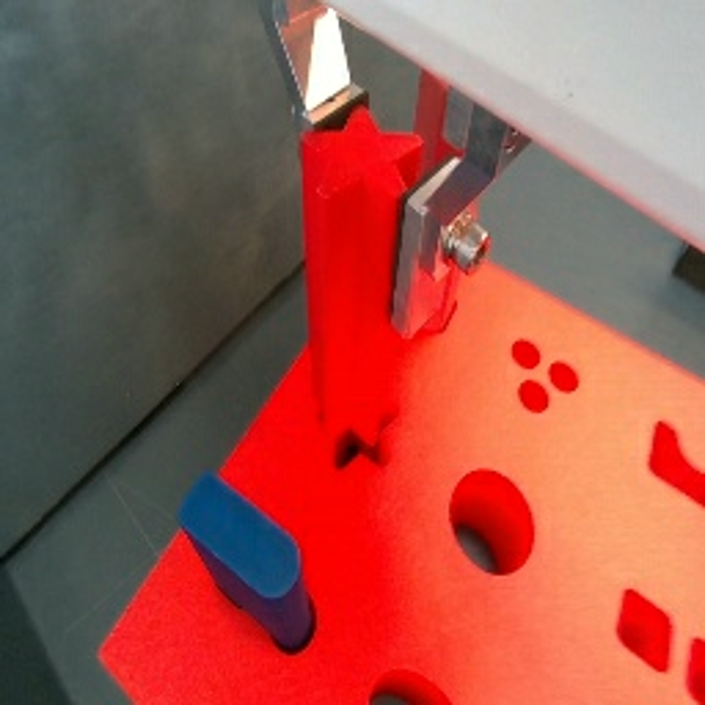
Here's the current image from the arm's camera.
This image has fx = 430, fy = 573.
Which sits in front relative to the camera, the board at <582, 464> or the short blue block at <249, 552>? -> Depth-wise, of the board at <582, 464> and the short blue block at <249, 552>, the nearer is the short blue block.
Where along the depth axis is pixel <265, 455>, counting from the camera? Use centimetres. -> Looking through the camera, pixel <265, 455> is about 19.9cm away.
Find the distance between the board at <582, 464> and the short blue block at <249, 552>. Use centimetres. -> Measured point to point, the board at <582, 464> and the short blue block at <249, 552> are 15.5cm apart.
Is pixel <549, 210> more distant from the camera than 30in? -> No.
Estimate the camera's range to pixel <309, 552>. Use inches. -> Pixel <309, 552> is at a depth of 7.0in.
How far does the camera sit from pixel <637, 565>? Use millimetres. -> The camera sees pixel <637, 565> at a depth of 177mm.
